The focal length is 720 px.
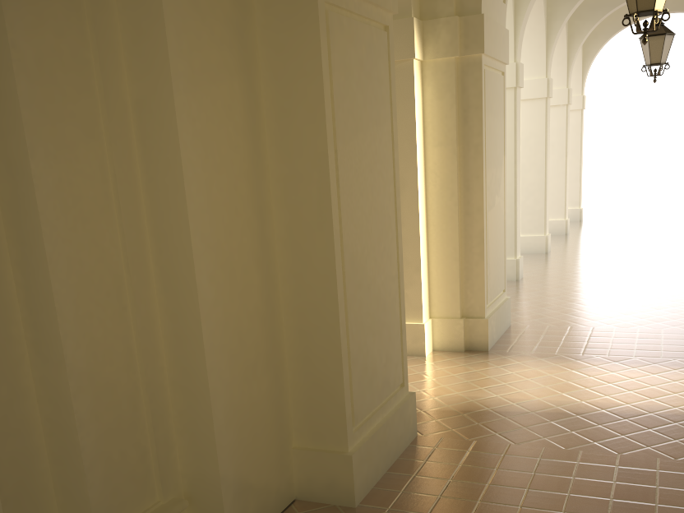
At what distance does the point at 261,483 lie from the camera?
4.87 m

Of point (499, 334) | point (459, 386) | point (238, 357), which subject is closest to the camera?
point (238, 357)

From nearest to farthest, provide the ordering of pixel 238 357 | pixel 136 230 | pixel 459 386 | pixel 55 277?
1. pixel 55 277
2. pixel 136 230
3. pixel 238 357
4. pixel 459 386

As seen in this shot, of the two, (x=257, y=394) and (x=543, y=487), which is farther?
(x=543, y=487)

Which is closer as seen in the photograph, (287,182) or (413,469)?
(287,182)

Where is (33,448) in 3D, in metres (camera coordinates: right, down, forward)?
(-1.68, 1.04, 3.81)

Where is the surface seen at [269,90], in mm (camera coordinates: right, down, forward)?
(-483, -1087, 4989)

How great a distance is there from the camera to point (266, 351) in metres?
4.98

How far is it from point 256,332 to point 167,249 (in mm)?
906

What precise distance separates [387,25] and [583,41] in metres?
16.4

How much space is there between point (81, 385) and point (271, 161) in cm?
203

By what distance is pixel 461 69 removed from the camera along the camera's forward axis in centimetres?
895

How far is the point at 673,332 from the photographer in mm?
9537

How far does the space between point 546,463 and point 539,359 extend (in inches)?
122

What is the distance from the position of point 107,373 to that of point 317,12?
2.58 metres

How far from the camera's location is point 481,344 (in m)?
9.24

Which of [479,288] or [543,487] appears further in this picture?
[479,288]

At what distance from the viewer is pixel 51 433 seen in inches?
152

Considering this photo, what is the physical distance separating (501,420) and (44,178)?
4.70 m

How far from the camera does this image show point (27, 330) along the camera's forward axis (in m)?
3.80

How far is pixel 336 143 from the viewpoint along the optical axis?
5.01 m

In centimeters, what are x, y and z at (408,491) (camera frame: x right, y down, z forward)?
(51, 180, 536)

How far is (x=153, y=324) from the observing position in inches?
171
